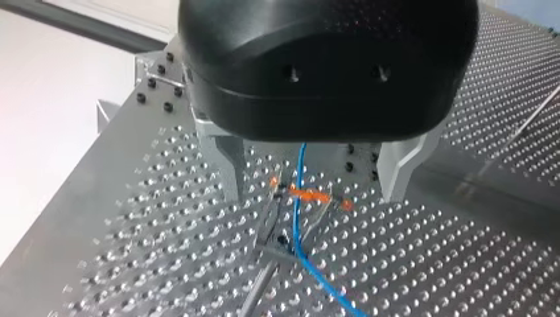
Q1. What's the distance to the spot at (532,94) from the camera position in cm? Number only.
A1. 74

Q2. Is the spot at (83,264) in front of the spot at (494,291), as seen from the camera? Write 1 for yes and 0 for no.
A2. 1

Q3. Let me check the distance from the spot at (131,210) to the spot at (25,163). I need it in cm. Number only.
A3. 11

Q4. How far off is the spot at (25,163) from whoever took this picture in cm? Number only.
A4. 36

Q5. Distance between the spot at (532,94) and the spot at (494,291) please
I need it in cm. Number only.
A5. 50

Q6. how far away is the spot at (131,210) from the camera in this shot
I need it in cm. Number only.
A6. 34

Q7. At what distance from the camera does the spot at (425,281) appear in cm? Number only.
A7. 38

